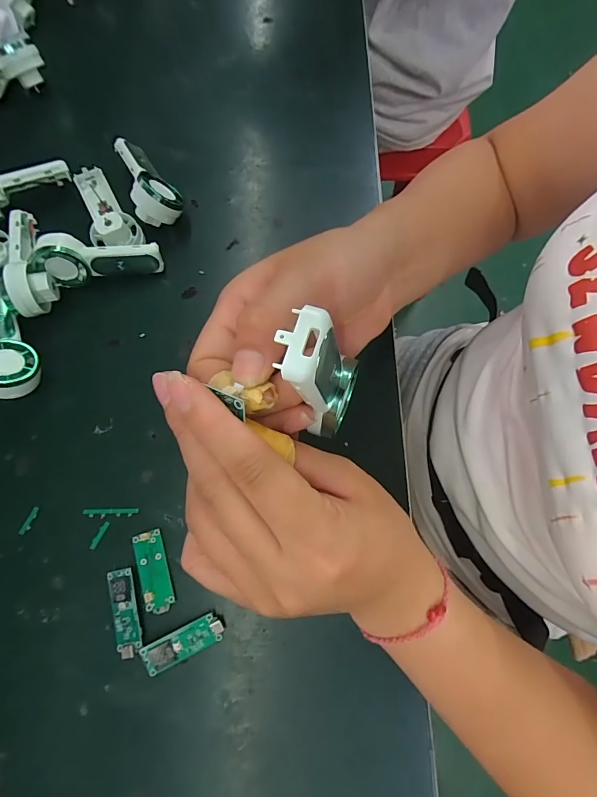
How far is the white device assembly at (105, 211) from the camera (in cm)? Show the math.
Opposite edges: (97, 167), (120, 245)
True size: about 6.7 cm
Size in the image = sqrt((120 - 97)^2 + (245 - 167)^2) = 81 px
Focal length: about 390 px
Distance from the camera = focal length * true size / size in the image = 390 * 6.7 / 81 = 32.3 cm
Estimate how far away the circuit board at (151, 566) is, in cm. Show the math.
Opposite edges: (145, 532), (162, 614)
True size: about 5.5 cm
Size in the image = sqrt((162 - 145)^2 + (614 - 532)^2) = 84 px
Distance from the camera = focal length * true size / size in the image = 390 * 5.5 / 84 = 25.5 cm
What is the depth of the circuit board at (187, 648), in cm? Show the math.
Opposite edges: (143, 664), (223, 622)
True size: about 5.7 cm
Size in the image = sqrt((223 - 143)^2 + (664 - 622)^2) = 90 px
Distance from the camera = focal length * true size / size in the image = 390 * 5.7 / 90 = 24.7 cm
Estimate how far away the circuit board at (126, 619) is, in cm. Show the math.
Opposite edges: (118, 570), (132, 659)
True size: about 5.7 cm
Size in the image = sqrt((132 - 118)^2 + (659 - 570)^2) = 90 px
Distance from the camera = focal length * true size / size in the image = 390 * 5.7 / 90 = 24.7 cm
